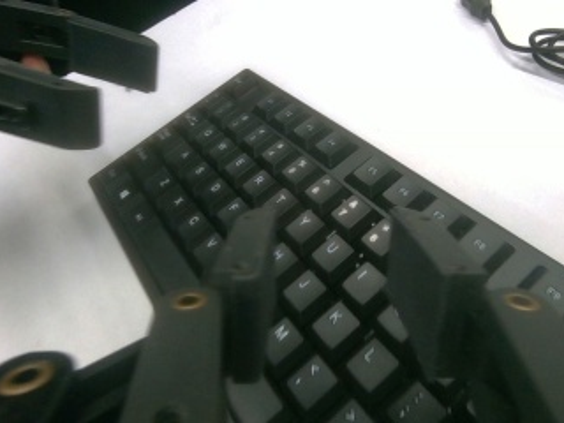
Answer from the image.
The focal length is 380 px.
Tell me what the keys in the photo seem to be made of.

They seem to be made of dark plastic.

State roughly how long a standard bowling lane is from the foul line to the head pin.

It is about 18.3 metres, or 60 feet, long.

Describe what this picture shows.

A black computer keyboard lies at an angle on a white surface, with dark gripper fingers in the foreground, another dark two-pronged object at the upper left and a coiled black cable at the upper right.

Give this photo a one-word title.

Keyboard

Which is nearer to the camera, would you say: the point at (43,25) or the point at (117,217)? Answer in a sentence.

Comparing the point at (43,25) with the point at (117,217), the nearer to the camera is the point at (43,25).

